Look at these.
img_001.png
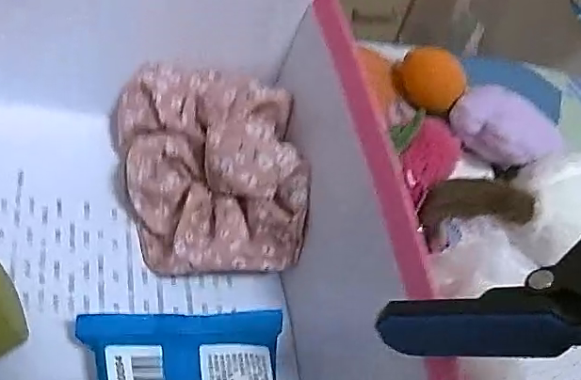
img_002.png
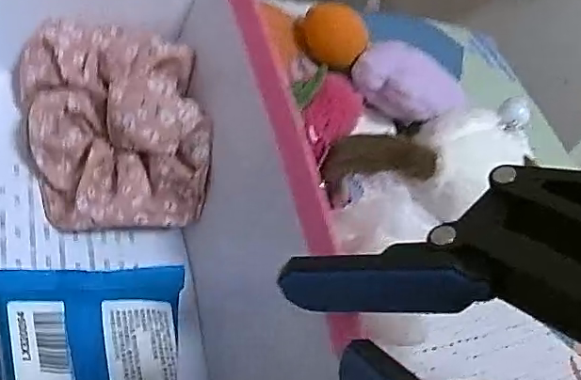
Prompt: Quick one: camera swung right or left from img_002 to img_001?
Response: left

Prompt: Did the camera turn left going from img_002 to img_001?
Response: yes

